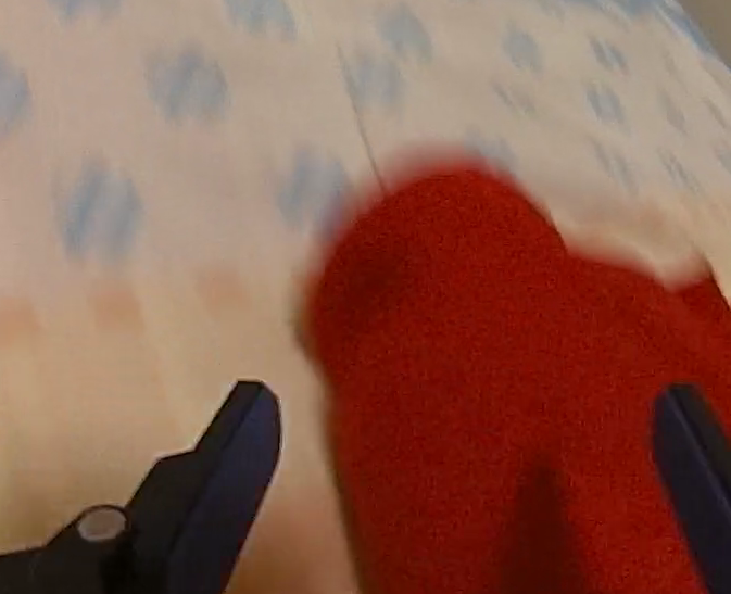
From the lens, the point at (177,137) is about 9 inches away.
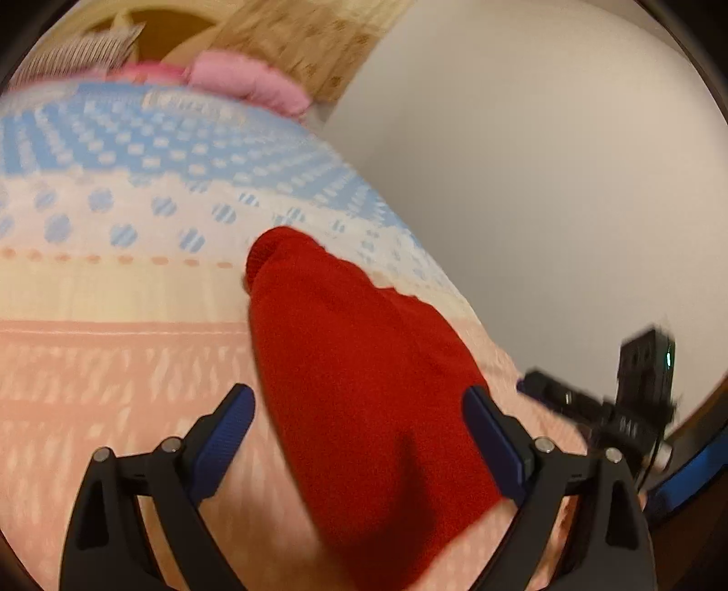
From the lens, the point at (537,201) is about 41 inches away.
